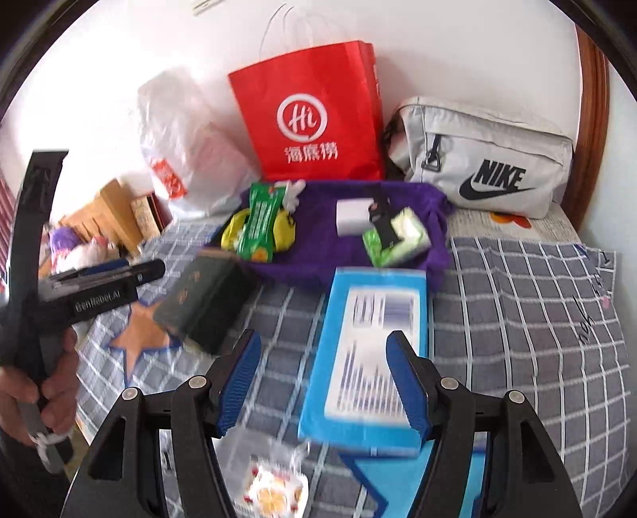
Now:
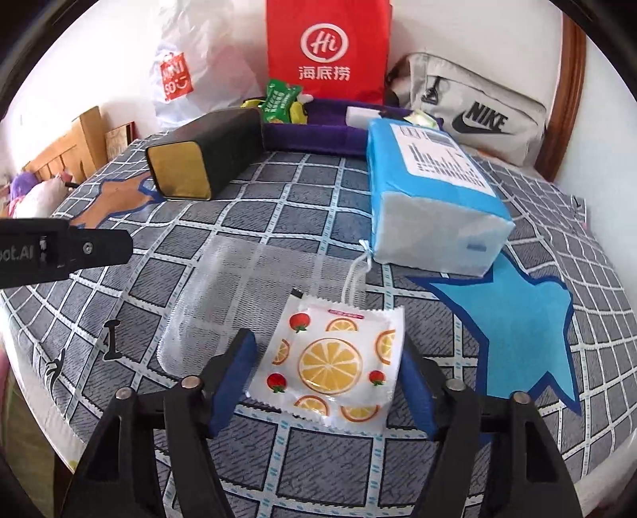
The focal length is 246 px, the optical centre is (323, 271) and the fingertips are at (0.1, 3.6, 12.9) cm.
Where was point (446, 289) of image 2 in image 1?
[365, 467]
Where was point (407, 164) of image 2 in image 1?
[328, 399]
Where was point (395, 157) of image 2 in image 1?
[323, 384]
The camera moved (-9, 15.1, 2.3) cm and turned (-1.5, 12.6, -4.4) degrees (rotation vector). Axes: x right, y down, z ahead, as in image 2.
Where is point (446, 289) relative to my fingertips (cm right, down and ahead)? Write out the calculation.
Same point in image 1: (365, 467)
Lens distortion: too large to triangulate
Depth by eye ≈ 14.2 cm
Right of the camera ≈ 7.8 cm
Down from the camera ≈ 1.2 cm
From the fingertips = (right, down, depth) - fingertips = (7.8, 1.2, 14.2) - (0.1, 3.6, 12.9) = (7.7, -2.4, 1.3) cm
If I closed now, would that point be between the fingertips? no
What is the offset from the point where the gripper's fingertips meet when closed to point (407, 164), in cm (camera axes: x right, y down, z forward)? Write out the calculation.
Same point in image 1: (328, 399)
Lens distortion: too large to triangulate
Depth by eye ≈ 13.6 cm
Right of the camera ≈ 5.2 cm
Down from the camera ≈ -6.6 cm
From the fingertips = (right, down, depth) - fingertips = (5.2, -6.6, 13.6) - (0.1, 3.6, 12.9) = (5.1, -10.2, 0.7) cm
If I closed now, would that point be between the fingertips? no
